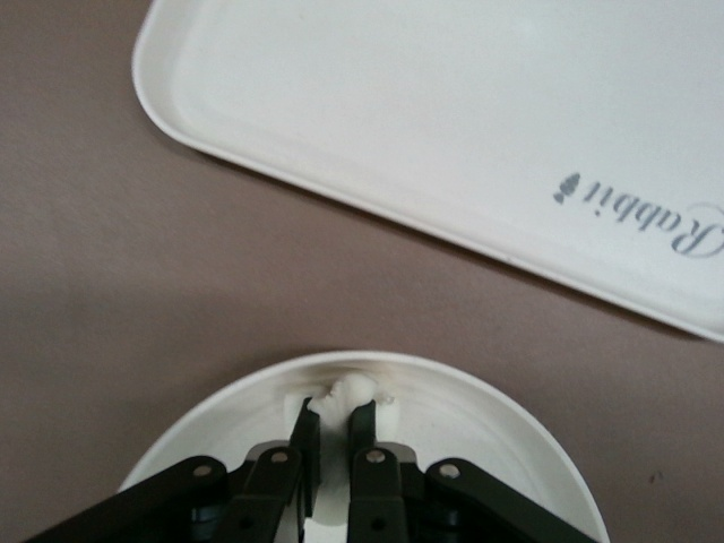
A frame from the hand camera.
Query: Tell me the distance between the small pale bun seen at (352, 394) and the plate seen at (475, 434).
Result: Around 64 mm
Query: How far is the small pale bun seen at (352, 394) from where the picture was taken?
Result: Around 151 mm
Query: Range to the spot at pixel (429, 315)?
Result: Around 185 mm
